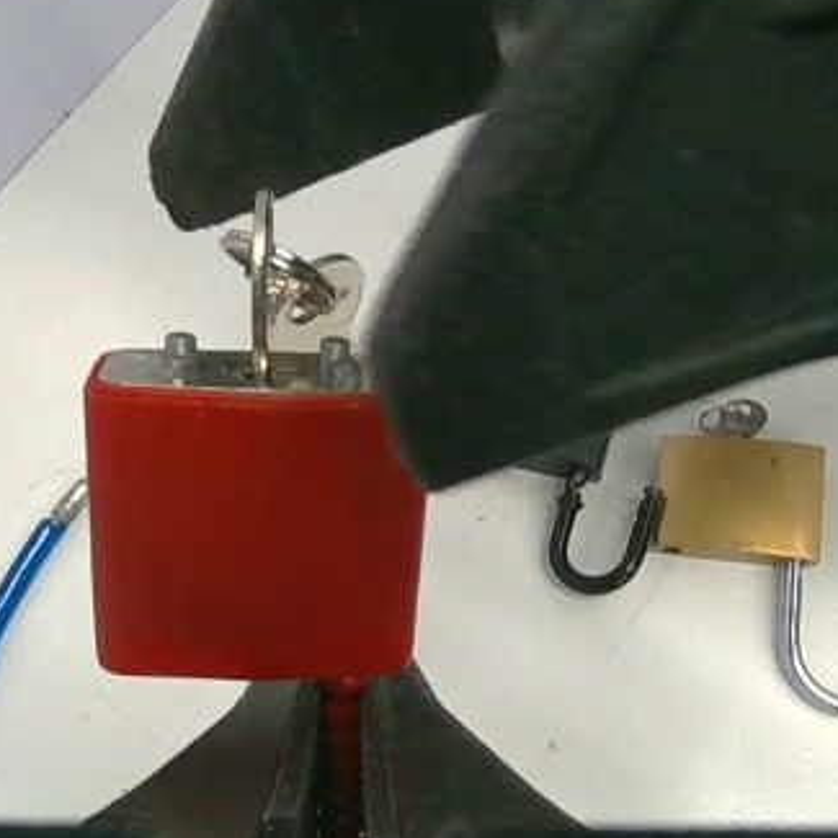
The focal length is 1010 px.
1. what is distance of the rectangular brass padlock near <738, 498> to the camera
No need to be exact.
16 inches.
